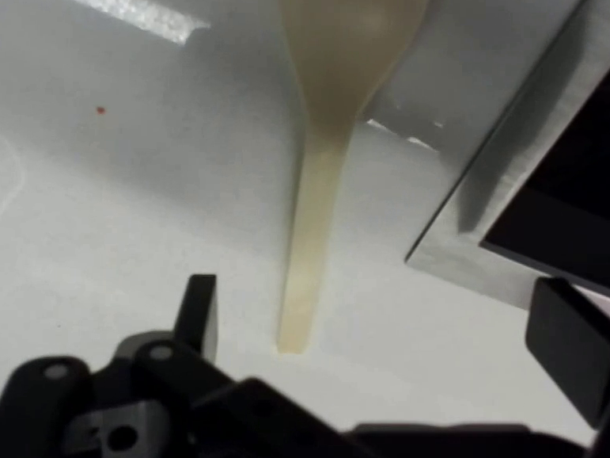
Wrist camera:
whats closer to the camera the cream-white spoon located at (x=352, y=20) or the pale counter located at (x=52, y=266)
the cream-white spoon
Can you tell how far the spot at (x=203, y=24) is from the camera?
6.1 in
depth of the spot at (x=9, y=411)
3.7 in
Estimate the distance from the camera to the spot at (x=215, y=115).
6.6 in
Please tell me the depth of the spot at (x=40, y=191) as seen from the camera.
7.0 in
